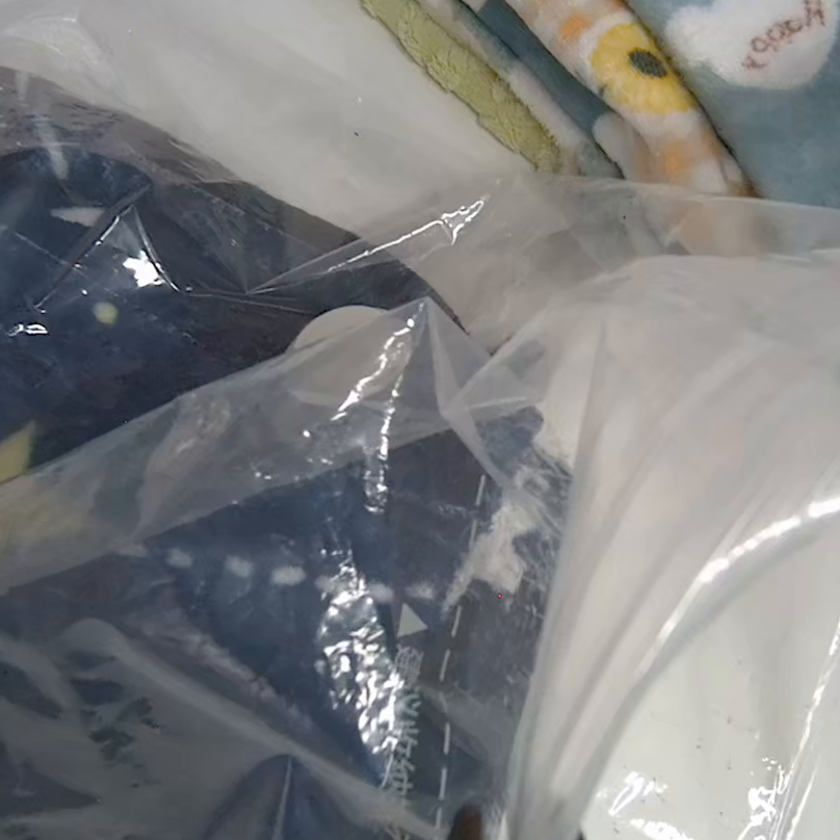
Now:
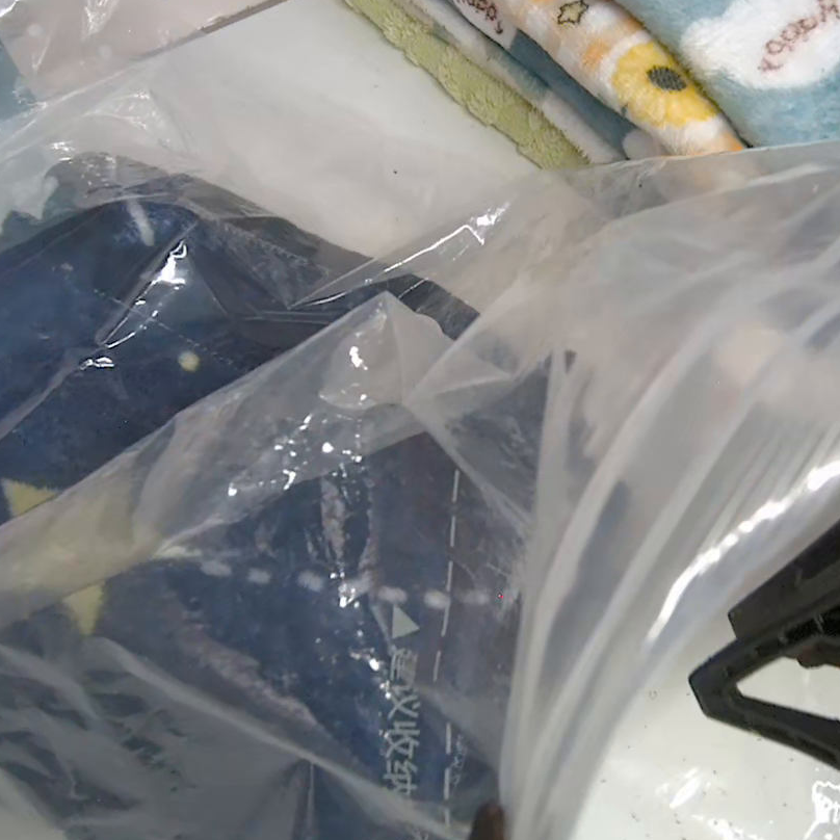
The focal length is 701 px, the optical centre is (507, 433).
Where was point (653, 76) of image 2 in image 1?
[634, 59]
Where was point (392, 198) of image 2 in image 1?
[343, 156]
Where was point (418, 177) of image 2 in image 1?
[372, 137]
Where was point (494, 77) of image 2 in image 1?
[458, 40]
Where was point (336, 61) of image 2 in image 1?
[286, 0]
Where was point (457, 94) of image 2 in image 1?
[418, 53]
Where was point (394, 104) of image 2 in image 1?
[348, 55]
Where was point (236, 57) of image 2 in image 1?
out of view
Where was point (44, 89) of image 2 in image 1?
out of view
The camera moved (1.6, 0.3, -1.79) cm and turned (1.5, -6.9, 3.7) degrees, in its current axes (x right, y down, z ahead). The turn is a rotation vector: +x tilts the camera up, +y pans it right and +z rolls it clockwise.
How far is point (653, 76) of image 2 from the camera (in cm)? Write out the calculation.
Same point in image 1: (634, 59)
Lens distortion: small, but non-square pixels can throw off triangulation
Depth ≈ 32.0 cm
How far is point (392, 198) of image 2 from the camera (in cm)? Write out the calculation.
Same point in image 1: (343, 156)
Lens distortion: small, but non-square pixels can throw off triangulation
Depth ≈ 41.8 cm
